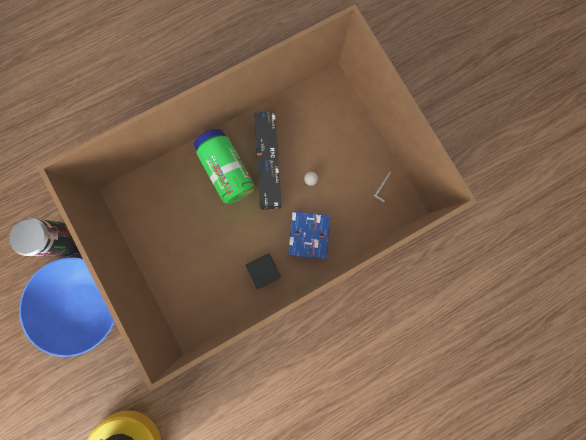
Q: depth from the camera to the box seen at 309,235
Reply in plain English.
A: 27.5 inches from the camera.
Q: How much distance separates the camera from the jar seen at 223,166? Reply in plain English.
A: It's 26.2 inches away.
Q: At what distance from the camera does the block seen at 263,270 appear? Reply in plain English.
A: Estimated at 27.2 inches.
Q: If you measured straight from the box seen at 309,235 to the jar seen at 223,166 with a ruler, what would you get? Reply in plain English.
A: Approximately 8.5 inches.
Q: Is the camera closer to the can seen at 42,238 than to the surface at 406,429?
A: Yep.
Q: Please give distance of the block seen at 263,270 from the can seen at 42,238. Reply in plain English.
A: Best guess: 15.4 inches.
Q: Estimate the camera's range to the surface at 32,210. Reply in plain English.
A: 28.4 inches, roughly.
